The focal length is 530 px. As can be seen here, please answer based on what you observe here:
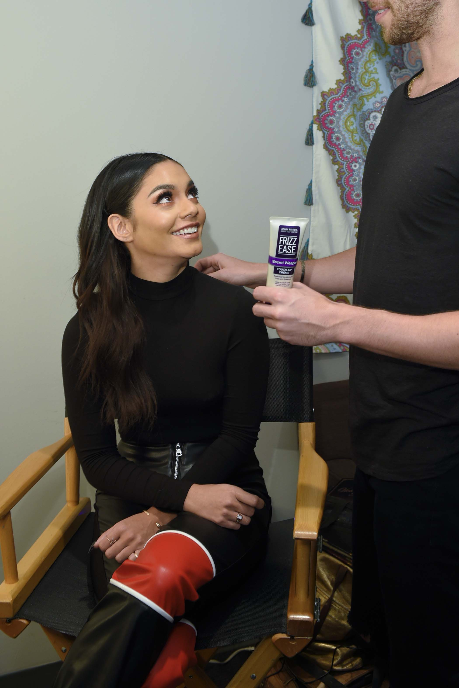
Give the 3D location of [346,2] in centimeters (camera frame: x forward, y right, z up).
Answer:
(171, 38, 109)

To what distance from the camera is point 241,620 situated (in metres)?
1.15

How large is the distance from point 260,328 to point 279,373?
22 cm

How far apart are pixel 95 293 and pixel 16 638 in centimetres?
117

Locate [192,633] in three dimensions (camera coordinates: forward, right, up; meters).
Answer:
(1.04, -0.07, -0.57)

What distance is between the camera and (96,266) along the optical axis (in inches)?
52.4

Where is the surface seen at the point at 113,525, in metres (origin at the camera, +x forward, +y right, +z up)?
(1.24, -0.27, -0.42)

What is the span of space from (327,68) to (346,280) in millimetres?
843

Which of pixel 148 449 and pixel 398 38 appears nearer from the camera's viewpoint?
pixel 398 38

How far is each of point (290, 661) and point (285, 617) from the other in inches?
27.4

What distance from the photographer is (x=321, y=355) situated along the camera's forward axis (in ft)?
6.62

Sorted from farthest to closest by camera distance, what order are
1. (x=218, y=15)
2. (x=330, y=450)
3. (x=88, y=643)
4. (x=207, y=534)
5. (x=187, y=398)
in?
1. (x=330, y=450)
2. (x=218, y=15)
3. (x=187, y=398)
4. (x=207, y=534)
5. (x=88, y=643)

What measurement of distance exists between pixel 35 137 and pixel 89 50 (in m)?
0.28

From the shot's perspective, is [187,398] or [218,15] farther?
[218,15]

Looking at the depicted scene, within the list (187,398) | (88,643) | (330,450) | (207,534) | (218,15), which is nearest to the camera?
(88,643)

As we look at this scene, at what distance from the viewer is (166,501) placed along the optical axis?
3.95 feet

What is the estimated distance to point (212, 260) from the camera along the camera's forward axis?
4.79 ft

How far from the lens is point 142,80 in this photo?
1549 millimetres

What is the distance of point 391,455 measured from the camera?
991 millimetres

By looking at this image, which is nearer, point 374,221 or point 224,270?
point 374,221

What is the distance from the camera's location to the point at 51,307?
5.29 ft

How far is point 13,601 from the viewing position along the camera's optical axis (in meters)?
1.18

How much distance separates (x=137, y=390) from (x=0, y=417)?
59 cm
